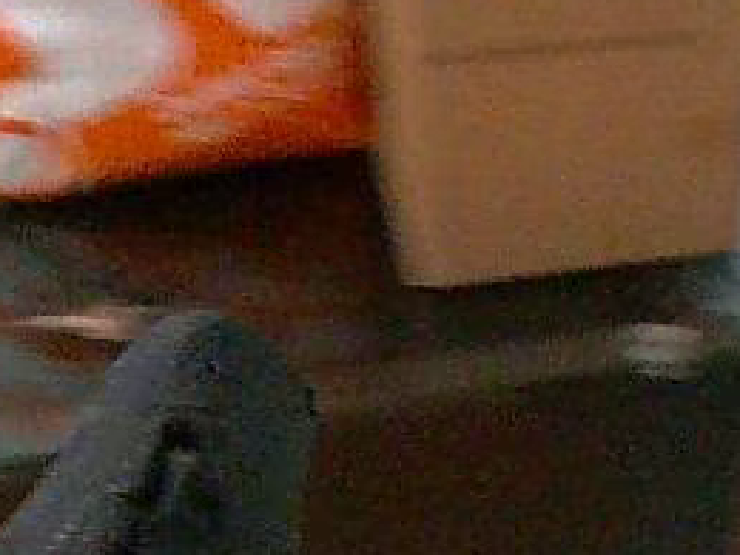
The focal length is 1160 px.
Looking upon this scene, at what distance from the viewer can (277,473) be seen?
9.0 centimetres

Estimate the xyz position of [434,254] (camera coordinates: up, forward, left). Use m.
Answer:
(0.011, 0.560, -0.032)

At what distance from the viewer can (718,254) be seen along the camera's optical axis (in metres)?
0.579

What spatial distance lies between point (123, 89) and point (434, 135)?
0.630ft

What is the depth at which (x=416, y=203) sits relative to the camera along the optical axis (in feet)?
1.788

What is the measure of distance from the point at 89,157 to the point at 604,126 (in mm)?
285

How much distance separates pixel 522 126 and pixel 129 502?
1.551 ft

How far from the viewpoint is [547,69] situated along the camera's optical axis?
514 mm

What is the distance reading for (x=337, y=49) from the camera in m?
0.642

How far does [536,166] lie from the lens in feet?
1.775

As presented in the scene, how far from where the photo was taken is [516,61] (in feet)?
1.672

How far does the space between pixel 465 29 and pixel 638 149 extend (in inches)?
4.28

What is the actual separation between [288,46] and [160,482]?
22.62 inches

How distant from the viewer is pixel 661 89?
527 millimetres

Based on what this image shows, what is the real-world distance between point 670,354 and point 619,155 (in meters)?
0.099

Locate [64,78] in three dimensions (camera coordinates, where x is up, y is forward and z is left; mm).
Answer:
(104, 622, 157)

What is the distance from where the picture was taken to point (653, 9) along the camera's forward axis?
505 mm

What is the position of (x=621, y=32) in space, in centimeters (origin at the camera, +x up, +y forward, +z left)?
(11.0, 50.9, -11.4)
